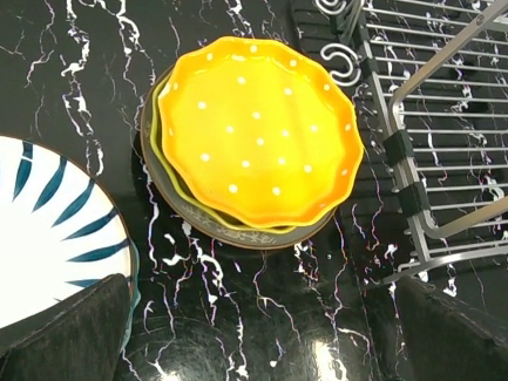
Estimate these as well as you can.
- how far to the striped plate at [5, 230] from the fingertips
- around 10.5 inches
